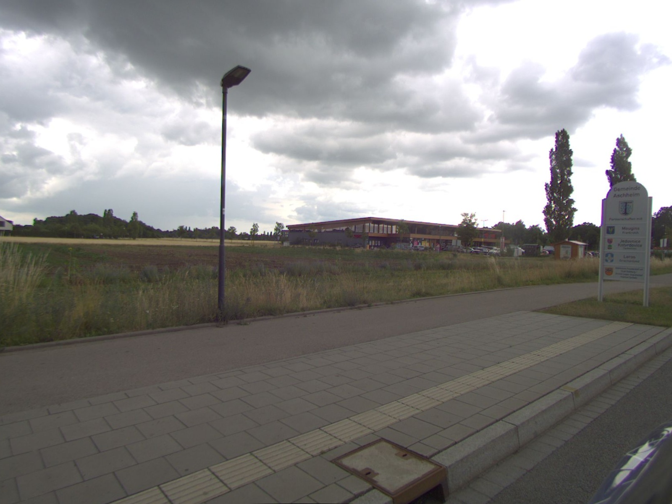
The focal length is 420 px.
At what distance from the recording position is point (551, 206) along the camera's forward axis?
200 feet

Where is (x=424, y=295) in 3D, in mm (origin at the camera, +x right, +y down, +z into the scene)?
(2392, 1142, 11624)

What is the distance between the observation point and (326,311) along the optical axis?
853cm

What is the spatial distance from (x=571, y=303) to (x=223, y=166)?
27.7ft

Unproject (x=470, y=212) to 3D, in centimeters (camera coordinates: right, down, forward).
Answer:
(2221, -637, 7130)

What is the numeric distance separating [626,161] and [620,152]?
4.64 feet

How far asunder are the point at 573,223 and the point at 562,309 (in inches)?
2292

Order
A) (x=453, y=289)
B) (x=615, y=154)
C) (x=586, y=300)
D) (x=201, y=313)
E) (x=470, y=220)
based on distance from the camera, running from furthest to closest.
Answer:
(x=470, y=220) > (x=615, y=154) > (x=453, y=289) > (x=586, y=300) > (x=201, y=313)

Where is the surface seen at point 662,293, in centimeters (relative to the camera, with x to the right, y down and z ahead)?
(934, 114, 1276)

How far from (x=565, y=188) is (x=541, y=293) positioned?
177ft

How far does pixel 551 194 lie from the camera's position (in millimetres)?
60519

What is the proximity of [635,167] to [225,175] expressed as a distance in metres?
62.5

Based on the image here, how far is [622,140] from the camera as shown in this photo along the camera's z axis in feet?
183

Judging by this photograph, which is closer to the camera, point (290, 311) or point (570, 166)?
point (290, 311)

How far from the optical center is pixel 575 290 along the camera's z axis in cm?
1415

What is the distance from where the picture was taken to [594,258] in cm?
2232

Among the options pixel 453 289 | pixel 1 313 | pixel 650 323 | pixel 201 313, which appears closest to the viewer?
pixel 1 313

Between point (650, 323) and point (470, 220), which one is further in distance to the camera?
point (470, 220)

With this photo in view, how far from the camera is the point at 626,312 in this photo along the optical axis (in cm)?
847

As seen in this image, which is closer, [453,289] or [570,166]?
[453,289]

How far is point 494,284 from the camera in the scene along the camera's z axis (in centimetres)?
1485

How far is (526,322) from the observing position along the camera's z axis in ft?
25.2

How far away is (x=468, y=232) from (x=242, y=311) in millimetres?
67672
